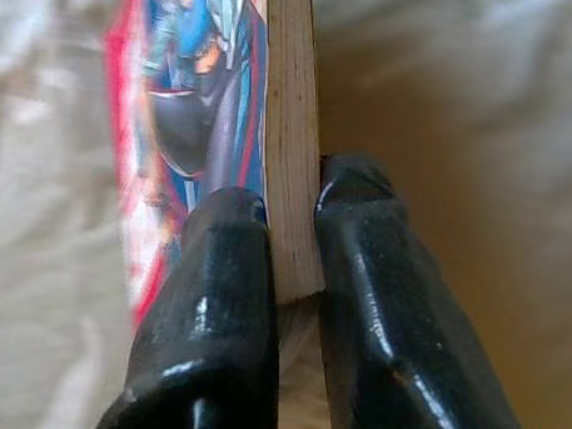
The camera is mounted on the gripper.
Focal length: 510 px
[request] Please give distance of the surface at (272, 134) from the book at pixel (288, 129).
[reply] 0.003 m
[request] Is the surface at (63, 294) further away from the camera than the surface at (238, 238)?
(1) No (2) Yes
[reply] 2
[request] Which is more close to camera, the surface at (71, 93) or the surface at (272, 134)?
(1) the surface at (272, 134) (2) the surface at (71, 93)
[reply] 1
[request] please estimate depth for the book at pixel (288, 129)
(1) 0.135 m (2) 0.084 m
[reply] 2
